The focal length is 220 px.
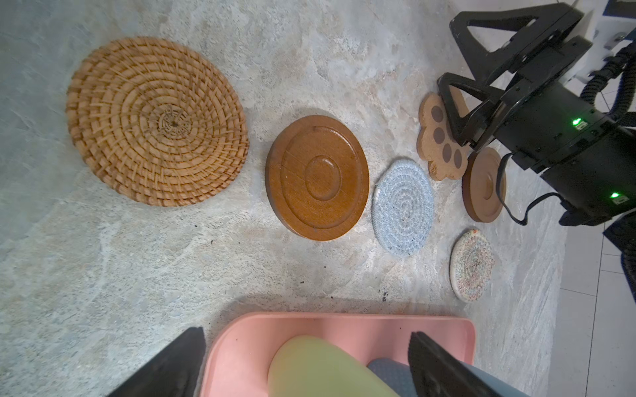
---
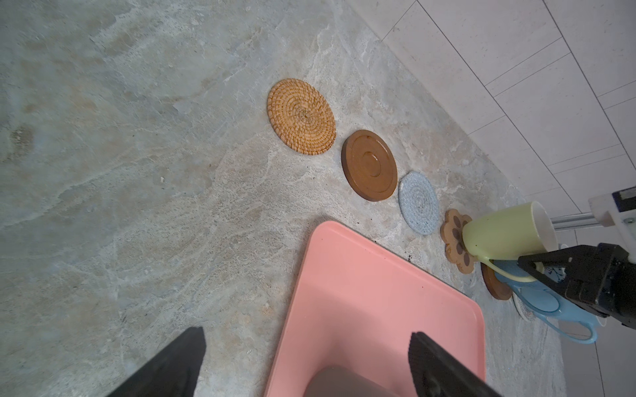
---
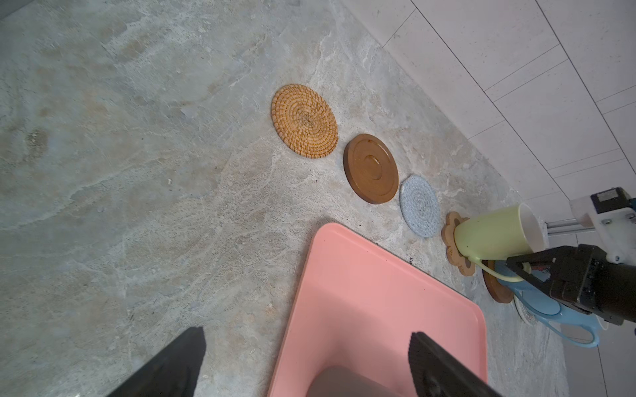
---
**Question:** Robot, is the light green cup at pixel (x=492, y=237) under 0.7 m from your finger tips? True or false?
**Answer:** True

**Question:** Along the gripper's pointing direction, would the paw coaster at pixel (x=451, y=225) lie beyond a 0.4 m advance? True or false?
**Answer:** False

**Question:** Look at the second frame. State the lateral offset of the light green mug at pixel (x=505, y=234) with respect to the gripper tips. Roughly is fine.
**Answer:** Right by 0.33 m

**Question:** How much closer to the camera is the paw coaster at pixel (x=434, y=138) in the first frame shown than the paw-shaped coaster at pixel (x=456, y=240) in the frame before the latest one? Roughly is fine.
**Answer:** 0.13 m

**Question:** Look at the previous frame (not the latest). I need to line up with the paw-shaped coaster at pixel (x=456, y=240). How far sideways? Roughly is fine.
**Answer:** Right by 0.29 m

